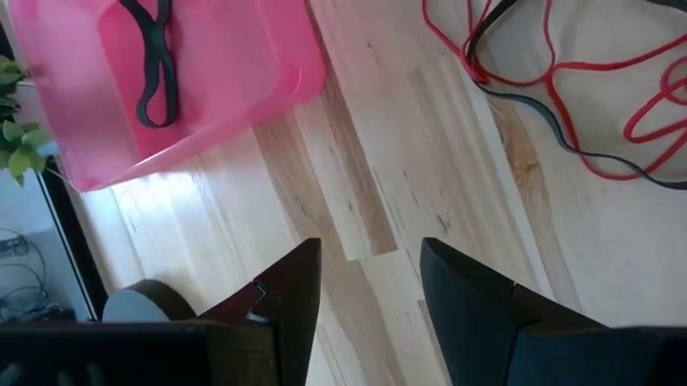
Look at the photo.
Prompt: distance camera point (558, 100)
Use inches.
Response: 7.5 inches

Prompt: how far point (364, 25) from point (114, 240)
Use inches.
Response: 15.1 inches

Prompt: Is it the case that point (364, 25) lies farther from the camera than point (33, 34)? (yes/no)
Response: no

